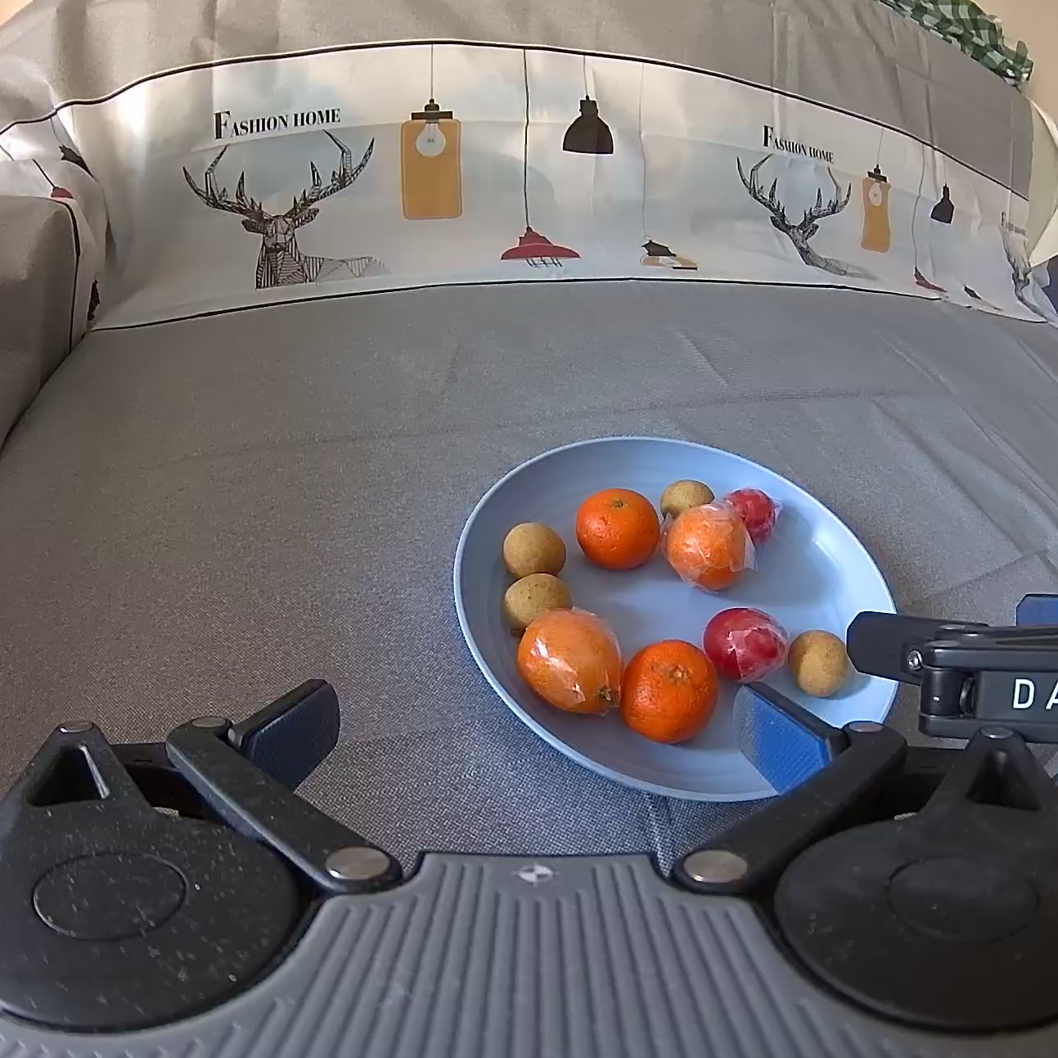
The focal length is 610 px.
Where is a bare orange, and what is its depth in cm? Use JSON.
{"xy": [668, 686], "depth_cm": 20.7}
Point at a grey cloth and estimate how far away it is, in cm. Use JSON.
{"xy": [222, 509], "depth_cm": 28.6}
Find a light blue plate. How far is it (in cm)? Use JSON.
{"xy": [813, 579], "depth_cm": 28.1}
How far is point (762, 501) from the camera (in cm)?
28.2
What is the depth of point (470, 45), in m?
0.454
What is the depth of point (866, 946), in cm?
4.3
